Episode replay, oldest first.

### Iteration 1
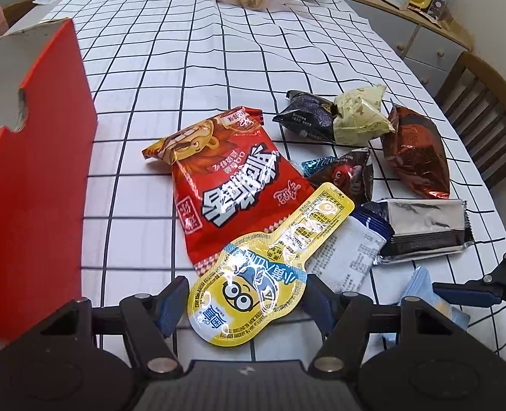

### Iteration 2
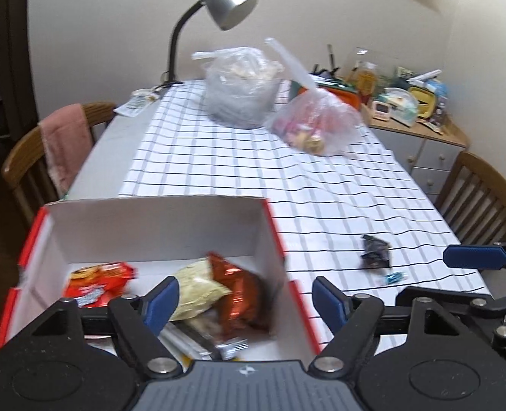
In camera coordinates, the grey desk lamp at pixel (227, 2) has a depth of 615 mm.
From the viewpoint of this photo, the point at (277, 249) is 291 mm away.
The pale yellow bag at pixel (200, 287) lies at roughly 270 mm from the camera.
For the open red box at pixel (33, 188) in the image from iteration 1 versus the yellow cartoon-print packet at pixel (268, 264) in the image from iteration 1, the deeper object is the yellow cartoon-print packet.
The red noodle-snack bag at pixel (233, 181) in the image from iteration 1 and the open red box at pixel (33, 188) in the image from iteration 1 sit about 122 mm from each other.
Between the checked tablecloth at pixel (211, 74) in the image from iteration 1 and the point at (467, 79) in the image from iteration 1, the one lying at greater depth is the point at (467, 79) in the image from iteration 1.
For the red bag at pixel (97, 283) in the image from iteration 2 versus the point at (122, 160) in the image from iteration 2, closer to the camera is the red bag at pixel (97, 283) in the image from iteration 2.
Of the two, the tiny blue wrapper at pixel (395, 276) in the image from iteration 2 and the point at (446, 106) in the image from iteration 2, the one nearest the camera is the tiny blue wrapper at pixel (395, 276) in the image from iteration 2.
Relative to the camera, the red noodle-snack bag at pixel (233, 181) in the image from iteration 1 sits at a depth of 186 mm.
